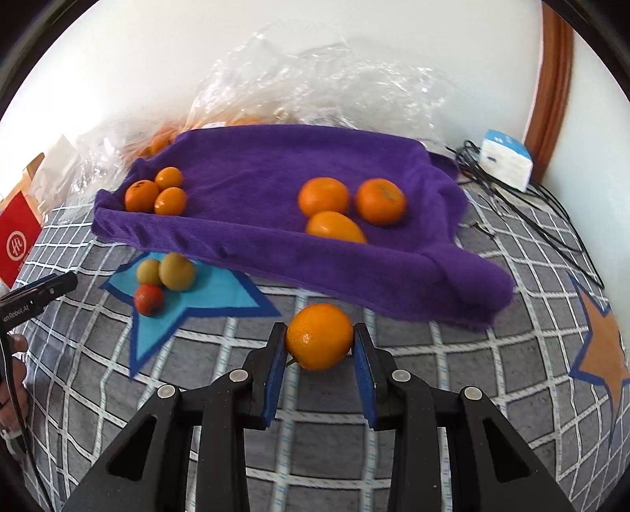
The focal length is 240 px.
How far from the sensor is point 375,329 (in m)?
0.14

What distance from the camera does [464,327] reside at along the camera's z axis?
0.14 metres

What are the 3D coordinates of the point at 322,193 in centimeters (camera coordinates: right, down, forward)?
(0.2, -5.7, 17.9)

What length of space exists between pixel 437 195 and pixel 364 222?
65 mm

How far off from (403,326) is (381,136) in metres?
0.23

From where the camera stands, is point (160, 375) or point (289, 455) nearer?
point (289, 455)

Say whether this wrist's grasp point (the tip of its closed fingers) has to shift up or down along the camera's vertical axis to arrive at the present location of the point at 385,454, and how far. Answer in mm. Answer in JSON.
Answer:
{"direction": "down", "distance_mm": 58}

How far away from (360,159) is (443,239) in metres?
0.17

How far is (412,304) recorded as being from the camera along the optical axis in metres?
0.14

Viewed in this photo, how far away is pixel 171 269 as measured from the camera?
14.7cm

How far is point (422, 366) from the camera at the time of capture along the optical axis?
0.12 meters

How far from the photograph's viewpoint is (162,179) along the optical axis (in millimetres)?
215

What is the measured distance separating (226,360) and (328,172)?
0.21 m

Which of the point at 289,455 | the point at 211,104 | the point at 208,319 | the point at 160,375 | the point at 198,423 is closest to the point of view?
the point at 198,423

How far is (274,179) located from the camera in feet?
0.79

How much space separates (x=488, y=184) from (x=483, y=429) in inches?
12.33

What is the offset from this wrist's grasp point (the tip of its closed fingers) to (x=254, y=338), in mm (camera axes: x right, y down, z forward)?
(-40, 5, 8)

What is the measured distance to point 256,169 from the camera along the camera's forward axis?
0.26 meters

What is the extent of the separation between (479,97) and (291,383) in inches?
21.48

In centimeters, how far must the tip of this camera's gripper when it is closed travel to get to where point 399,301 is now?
5.0

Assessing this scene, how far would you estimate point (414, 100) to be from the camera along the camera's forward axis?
0.28 meters

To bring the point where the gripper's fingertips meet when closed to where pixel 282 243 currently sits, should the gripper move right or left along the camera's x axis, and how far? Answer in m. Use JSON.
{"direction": "left", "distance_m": 0.023}

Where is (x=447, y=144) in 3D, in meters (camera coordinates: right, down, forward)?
(0.257, -0.247, 0.391)

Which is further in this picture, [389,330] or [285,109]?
[285,109]

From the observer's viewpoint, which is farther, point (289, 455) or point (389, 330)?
point (389, 330)

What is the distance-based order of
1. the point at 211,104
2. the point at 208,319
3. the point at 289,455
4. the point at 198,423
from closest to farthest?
the point at 198,423, the point at 289,455, the point at 208,319, the point at 211,104

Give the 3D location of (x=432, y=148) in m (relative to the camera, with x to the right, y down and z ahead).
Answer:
(0.171, -0.182, 0.308)
